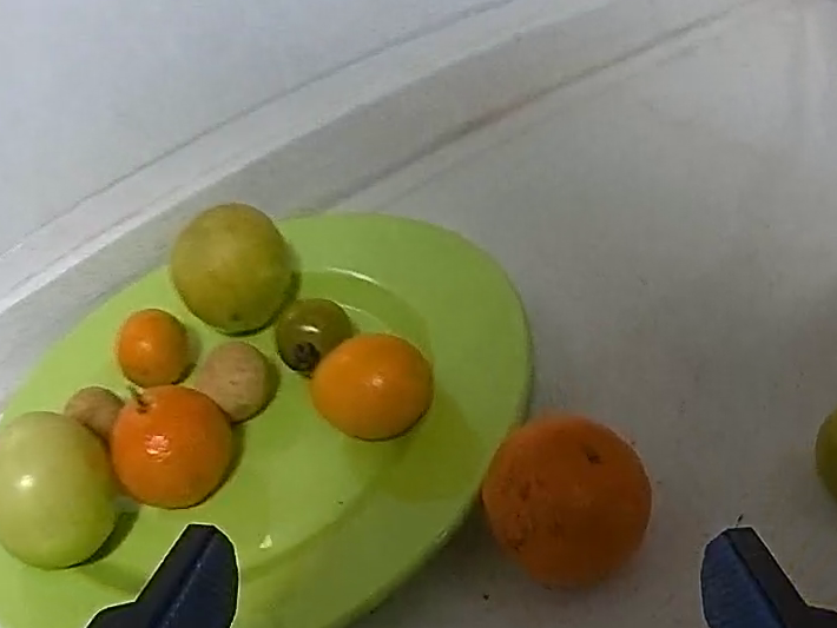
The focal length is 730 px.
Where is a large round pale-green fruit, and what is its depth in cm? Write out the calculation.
Location: (229, 264)
Edge pixels: (182, 301), (283, 238)
Size in pixels = √((283 - 182)² + (301 - 238)²) = 119 px
Physical size ≈ 4.7 cm
Depth = focal length × physical size / size in pixels = 730 × 4.7 / 119 = 28.8 cm
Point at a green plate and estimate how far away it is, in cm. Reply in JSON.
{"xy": [328, 520], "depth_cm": 20.8}
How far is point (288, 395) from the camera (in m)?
0.256
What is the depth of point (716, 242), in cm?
27.8
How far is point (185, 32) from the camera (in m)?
0.301
